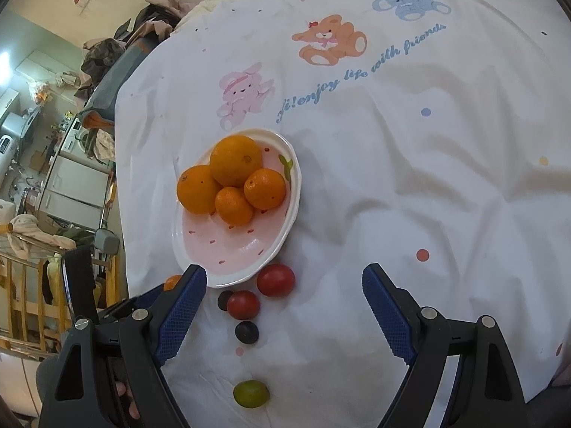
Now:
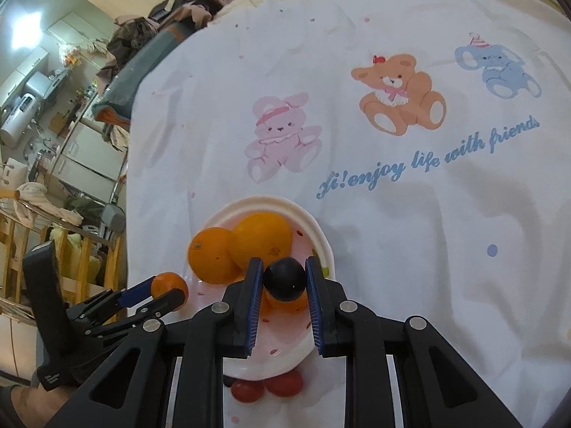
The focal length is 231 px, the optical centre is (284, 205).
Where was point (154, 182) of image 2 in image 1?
[142, 163]
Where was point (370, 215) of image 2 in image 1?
[319, 118]
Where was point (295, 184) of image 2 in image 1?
[258, 120]
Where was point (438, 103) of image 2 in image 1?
[360, 38]
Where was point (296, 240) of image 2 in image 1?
[265, 155]
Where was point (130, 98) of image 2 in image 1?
[111, 102]
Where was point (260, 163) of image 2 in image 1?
[229, 117]
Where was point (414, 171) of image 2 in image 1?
[346, 81]
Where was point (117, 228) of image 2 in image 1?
[111, 251]
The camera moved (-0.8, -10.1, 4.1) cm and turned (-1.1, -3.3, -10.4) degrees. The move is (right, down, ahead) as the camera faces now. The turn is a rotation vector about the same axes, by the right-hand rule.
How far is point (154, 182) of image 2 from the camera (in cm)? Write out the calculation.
In image 1: (142, 163)
Lens distortion: too large to triangulate
Depth by eye: about 37.7 cm
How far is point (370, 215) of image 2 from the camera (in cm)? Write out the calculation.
In image 1: (319, 118)
Lens distortion: too large to triangulate
Depth by eye: about 19.7 cm
